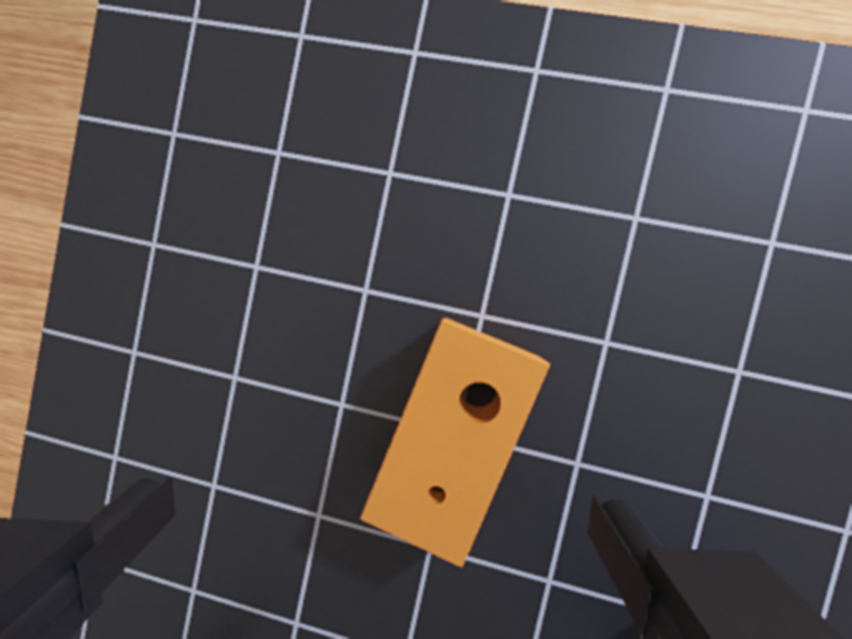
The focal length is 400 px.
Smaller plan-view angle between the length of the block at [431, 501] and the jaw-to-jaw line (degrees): 70°
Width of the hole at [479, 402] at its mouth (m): 0.017 m
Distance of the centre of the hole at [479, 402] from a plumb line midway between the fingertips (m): 0.026 m
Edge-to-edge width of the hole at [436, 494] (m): 0.008 m
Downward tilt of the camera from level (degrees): 83°
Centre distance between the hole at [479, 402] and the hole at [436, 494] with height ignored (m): 0.042 m
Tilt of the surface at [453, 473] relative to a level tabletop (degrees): 0°
